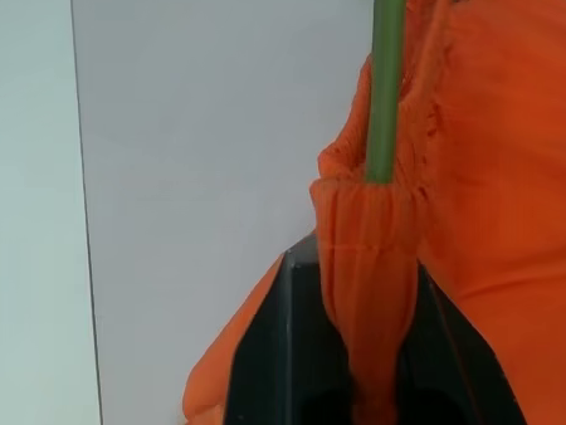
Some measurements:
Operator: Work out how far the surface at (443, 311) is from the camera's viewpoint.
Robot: I'd say 65 mm.
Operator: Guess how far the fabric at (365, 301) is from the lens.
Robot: Its depth is about 59 mm.
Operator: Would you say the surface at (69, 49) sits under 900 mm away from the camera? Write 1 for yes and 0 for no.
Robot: 1
